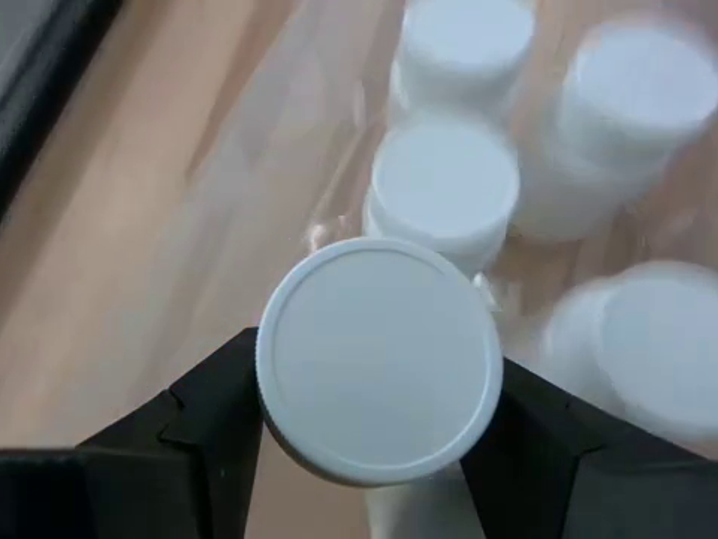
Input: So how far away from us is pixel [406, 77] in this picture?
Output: 14.9cm, roughly.
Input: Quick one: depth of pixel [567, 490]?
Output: 6.2cm.
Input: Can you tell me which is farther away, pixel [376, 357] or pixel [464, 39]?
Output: The more distant is pixel [464, 39].
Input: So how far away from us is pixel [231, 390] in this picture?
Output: About 7.4cm.
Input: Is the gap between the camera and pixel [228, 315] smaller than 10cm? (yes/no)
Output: no
